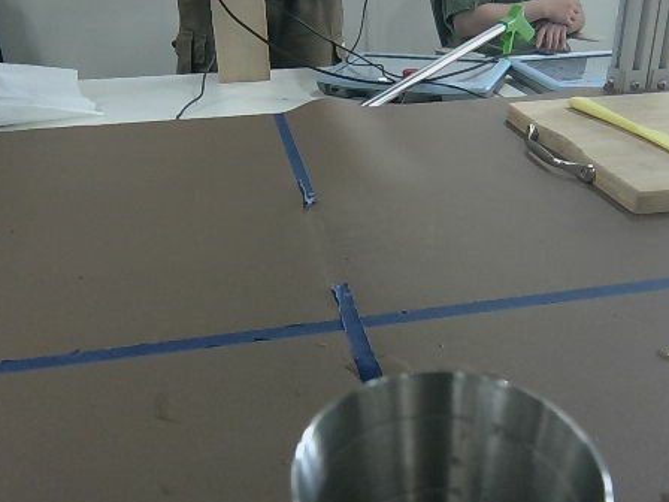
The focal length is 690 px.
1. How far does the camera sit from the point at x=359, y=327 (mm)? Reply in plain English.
354 mm or so.
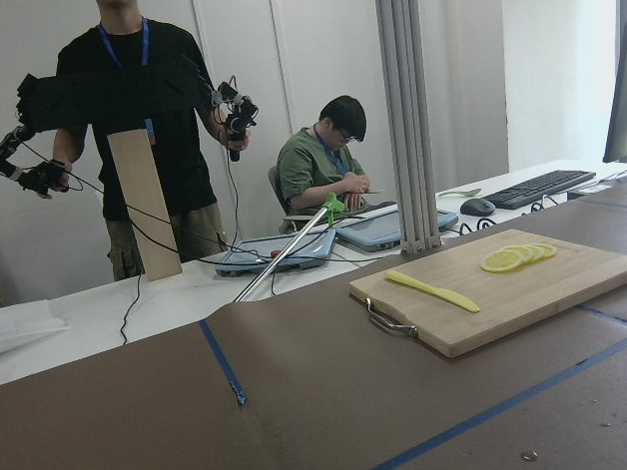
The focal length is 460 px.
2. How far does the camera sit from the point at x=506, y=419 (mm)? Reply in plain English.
395 mm or so.
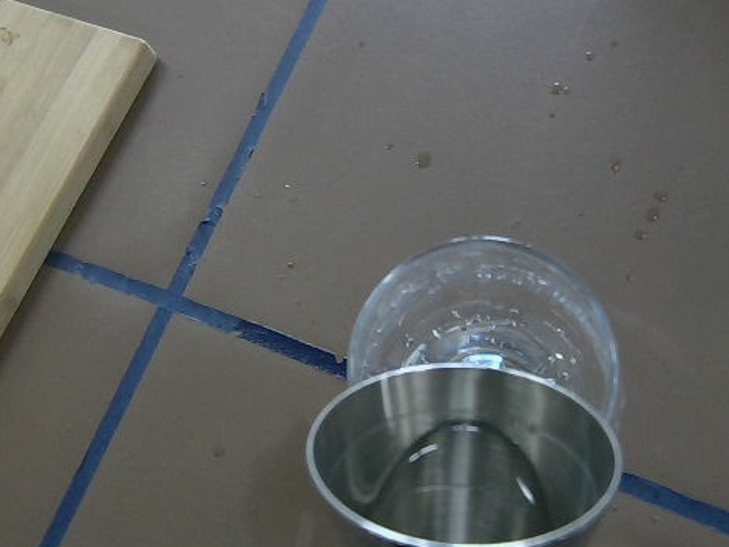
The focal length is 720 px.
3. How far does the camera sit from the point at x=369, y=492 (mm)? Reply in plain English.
204 mm or so.
